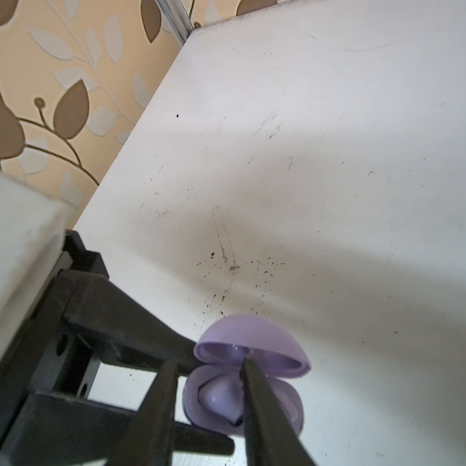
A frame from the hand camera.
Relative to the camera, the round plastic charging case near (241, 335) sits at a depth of 105 millimetres.
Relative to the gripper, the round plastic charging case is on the right.
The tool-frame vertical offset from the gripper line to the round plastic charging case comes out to 3 millimetres up.
